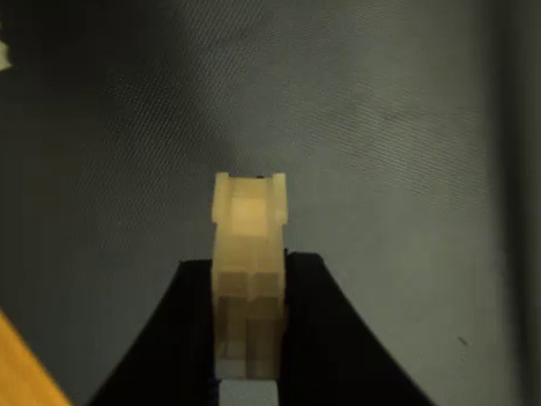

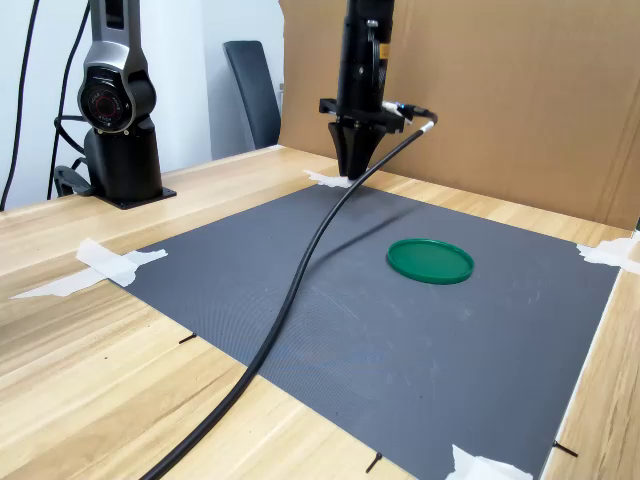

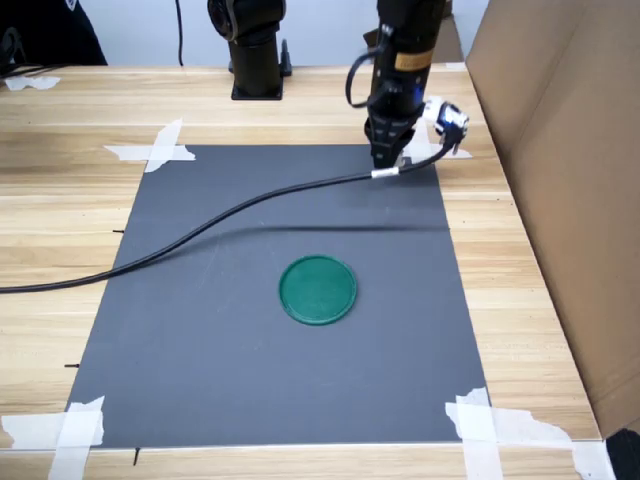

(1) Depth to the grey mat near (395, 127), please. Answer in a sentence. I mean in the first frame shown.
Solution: The depth at the grey mat near (395, 127) is 197 millimeters.
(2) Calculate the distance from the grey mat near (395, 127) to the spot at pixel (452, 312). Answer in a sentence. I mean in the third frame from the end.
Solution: Measured point to point, the grey mat near (395, 127) and the spot at pixel (452, 312) are 73 millimeters apart.
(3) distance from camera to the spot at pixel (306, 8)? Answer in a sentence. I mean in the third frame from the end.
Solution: The camera's distance to the spot at pixel (306, 8) comes out to 176 millimeters.
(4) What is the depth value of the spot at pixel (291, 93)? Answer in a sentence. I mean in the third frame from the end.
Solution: Seen from the camera, the spot at pixel (291, 93) lies at a depth of 188 millimeters.
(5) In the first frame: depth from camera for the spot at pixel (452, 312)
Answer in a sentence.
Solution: The depth at the spot at pixel (452, 312) is 235 millimeters.
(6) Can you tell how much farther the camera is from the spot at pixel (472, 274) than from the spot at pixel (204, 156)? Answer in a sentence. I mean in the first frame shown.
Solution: Taking the spot at pixel (204, 156) as the reference, the spot at pixel (472, 274) is farther away by 30 millimeters.
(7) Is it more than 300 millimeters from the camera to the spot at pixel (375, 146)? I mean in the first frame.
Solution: No.
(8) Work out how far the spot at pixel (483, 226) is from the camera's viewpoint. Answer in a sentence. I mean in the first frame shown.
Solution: The z-distance from the camera to the spot at pixel (483, 226) is 218 millimeters.
